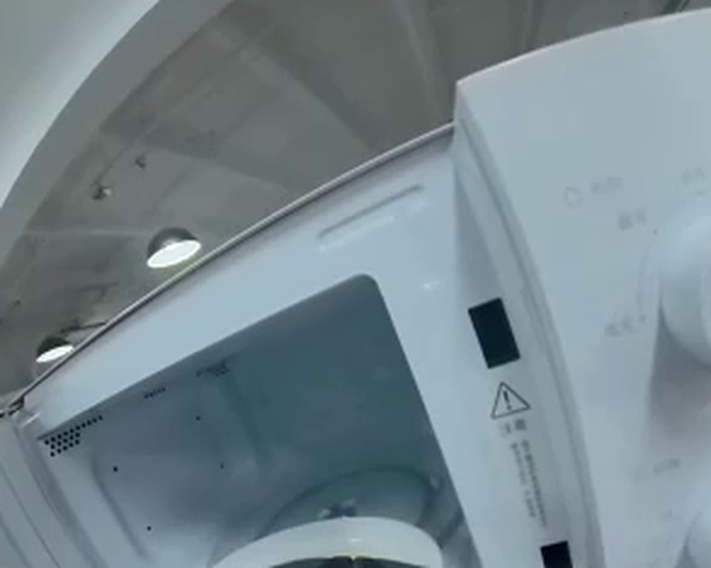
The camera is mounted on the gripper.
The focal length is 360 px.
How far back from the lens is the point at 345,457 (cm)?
approx. 41.3 centimetres

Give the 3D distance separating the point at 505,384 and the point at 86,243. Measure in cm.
approx. 481.4 centimetres

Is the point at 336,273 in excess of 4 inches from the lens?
yep

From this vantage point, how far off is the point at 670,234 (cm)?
approx. 7.3 centimetres

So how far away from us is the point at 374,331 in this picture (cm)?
approx. 39.7 centimetres

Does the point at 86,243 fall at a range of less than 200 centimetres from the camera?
nope

